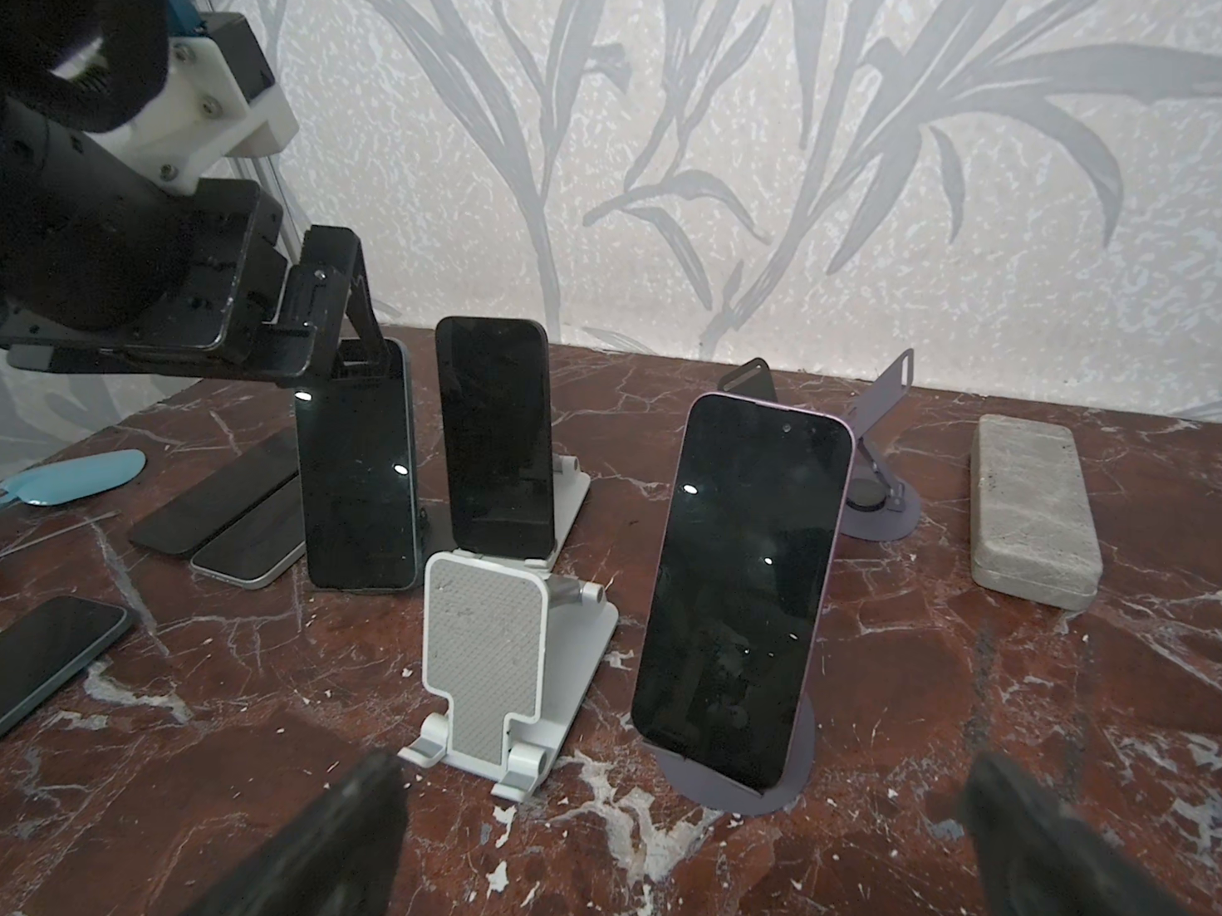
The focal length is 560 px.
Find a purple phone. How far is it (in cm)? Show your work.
Pixel: (742, 592)
Opposite edges: (704, 765), (776, 405)
Size in the image = √((776 − 704)² + (765 − 405)²) = 367 px
Physical size ≈ 14.4 cm
Distance from the camera = focal length × physical size ÷ size in the image = 560 × 14.4 ÷ 367 = 22.0 cm
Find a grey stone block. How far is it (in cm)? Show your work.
Pixel: (1031, 507)
Opposite edges: (970, 514), (1091, 514)
Size in the image = 1091 − 970 = 121 px
Physical size ≈ 7.5 cm
Distance from the camera = focal length × physical size ÷ size in the image = 560 × 7.5 ÷ 121 = 34.7 cm
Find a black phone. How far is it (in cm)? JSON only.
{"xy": [495, 437], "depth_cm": 35.6}
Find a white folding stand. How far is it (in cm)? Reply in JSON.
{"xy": [574, 499], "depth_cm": 43.2}
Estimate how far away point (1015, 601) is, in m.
0.353
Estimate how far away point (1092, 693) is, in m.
0.303
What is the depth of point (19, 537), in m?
0.433
